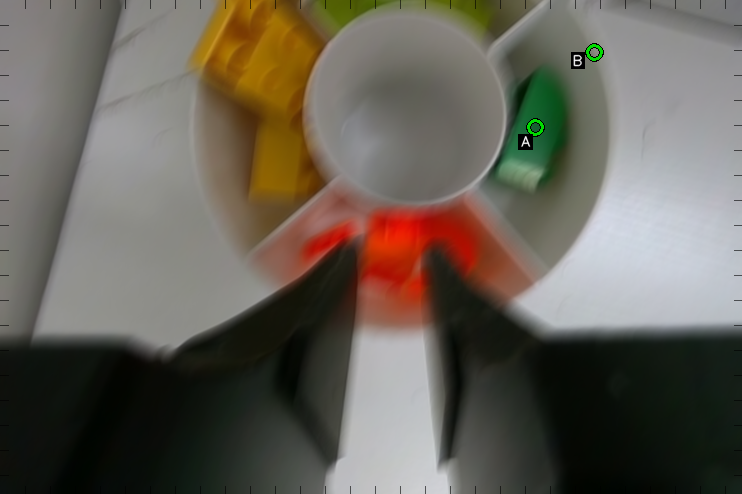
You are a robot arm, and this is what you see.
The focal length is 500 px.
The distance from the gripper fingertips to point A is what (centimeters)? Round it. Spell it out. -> Ten centimetres
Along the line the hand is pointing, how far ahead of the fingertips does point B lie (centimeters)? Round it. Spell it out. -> Seven centimetres
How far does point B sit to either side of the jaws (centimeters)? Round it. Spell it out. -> Seven centimetres right
